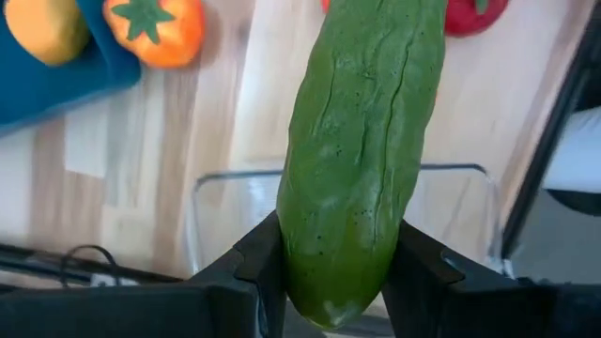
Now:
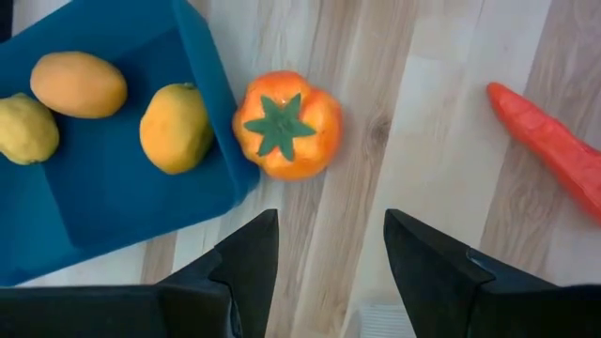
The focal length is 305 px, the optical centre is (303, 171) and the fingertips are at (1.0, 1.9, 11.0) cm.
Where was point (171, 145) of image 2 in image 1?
[43, 33]
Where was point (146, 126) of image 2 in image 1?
[11, 8]
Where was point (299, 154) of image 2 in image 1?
[163, 38]
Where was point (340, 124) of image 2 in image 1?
[202, 17]
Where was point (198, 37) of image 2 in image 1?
out of view
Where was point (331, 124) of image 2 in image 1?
[191, 14]
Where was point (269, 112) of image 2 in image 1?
out of view
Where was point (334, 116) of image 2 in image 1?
[195, 8]
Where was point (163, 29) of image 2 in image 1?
out of view
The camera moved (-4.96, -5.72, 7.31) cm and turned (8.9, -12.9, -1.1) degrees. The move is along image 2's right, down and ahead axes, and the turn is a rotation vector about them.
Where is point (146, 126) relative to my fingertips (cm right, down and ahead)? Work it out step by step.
Same point in image 1: (11, 8)
Lens distortion: small
Corrected for the turn = (11, 8) rotated by (-8.9, 12.9, 1.1) degrees = (135, 80)
Shift in y = 80 - 126 = -46 px
Pixels from centre = 80 - 171 = -91 px
Depth = (focal length * move down - pixels from centre * move ahead) / shift = (305 * (-5.72) - (-91) * 7.31) / (-46) = (-1744.6 - (-665.21)) / (-46) = -1079.39 / (-46) = 23.5 cm
Right of the camera = (x - centre x) * depth / focal length = (146 - 303) * 23.5 / 305 = -12.1 cm
Down from the camera = (y - centre y) * depth / focal length = (126 - 171) * 23.5 / 305 = -3.5 cm
From the fingertips = (right, down, depth) - fingertips = (-12.1, -3.5, 23.5) - (1.0, 1.9, 11.0) = (-13.1, -5.4, 12.5) cm
If I closed now, would that point be between the fingertips? no
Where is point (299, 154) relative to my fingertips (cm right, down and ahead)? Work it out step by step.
Same point in image 1: (163, 38)
Lens distortion: small
Corrected for the turn = (163, 38) rotated by (-8.9, 12.9, 1.1) degrees = (246, 97)
Shift in y = 97 - 154 = -57 px
Pixels from centre = 97 - 171 = -74 px
Depth = (focal length * move down - pixels from centre * move ahead) / shift = (305 * (-5.72) - (-74) * 7.31) / (-57) = (-1744.6 - (-540.94)) / (-57) = -1203.66 / (-57) = 21.1 cm
Right of the camera = (x - centre x) * depth / focal length = (299 - 303) * 21.1 / 305 = -0.3 cm
Down from the camera = (y - centre y) * depth / focal length = (154 - 171) * 21.1 / 305 = -1.2 cm
From the fingertips = (right, down, depth) - fingertips = (-0.3, -1.2, 21.1) - (1.0, 1.9, 11.0) = (-1.3, -3.1, 10.1) cm
If I closed now, would that point be between the fingertips? no
